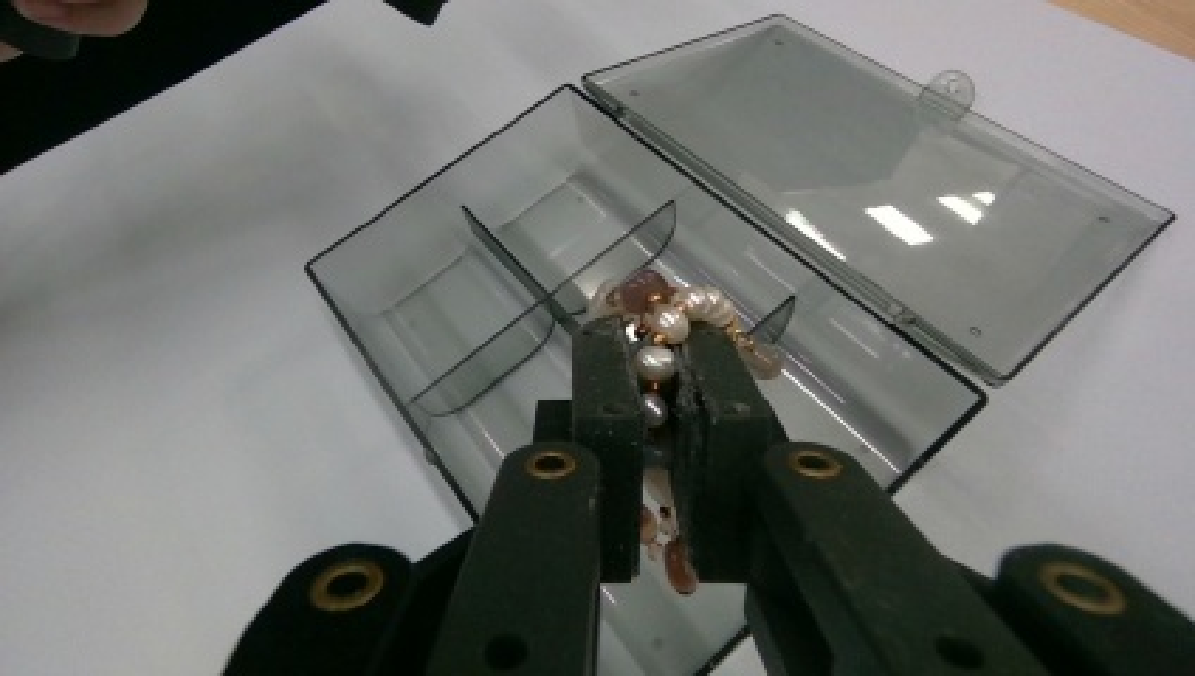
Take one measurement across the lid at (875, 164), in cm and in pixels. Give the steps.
Physical span ~ 20.1 cm
Endpoints: (693, 43), (1083, 302)
Span in pixels = sqrt((1083 - 693)**2 + (302 - 43)**2) = 468 px
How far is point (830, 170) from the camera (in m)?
0.252
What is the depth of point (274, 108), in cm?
33.9
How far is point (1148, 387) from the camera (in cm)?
19.1
